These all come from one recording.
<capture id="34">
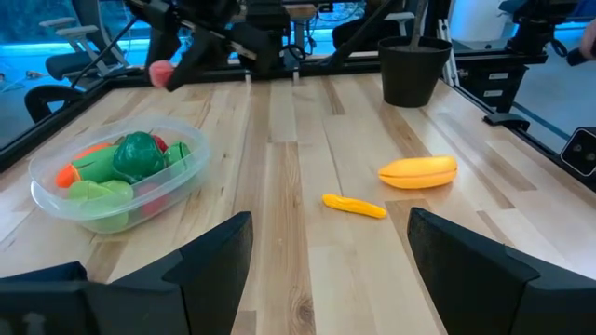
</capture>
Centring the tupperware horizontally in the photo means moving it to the right.
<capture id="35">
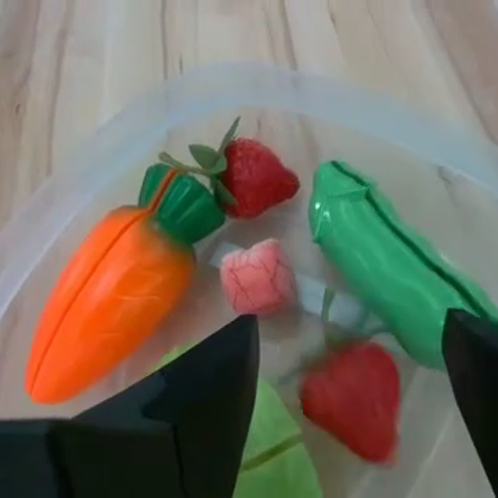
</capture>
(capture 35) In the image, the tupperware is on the right.
